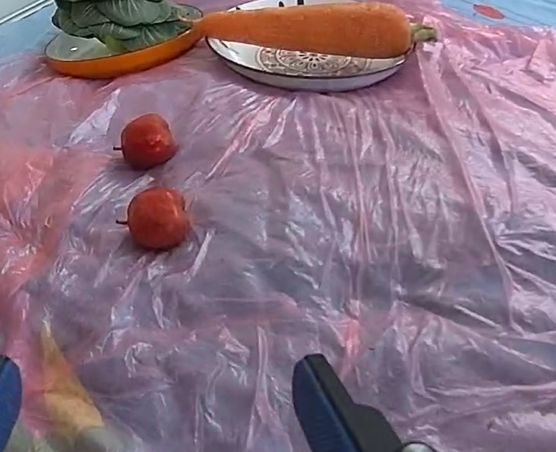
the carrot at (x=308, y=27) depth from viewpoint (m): 0.372
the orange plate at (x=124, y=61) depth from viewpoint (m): 0.393
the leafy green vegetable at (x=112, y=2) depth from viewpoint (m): 0.399
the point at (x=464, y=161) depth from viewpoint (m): 0.268
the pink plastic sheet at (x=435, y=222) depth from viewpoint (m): 0.238
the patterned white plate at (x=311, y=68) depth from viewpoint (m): 0.365
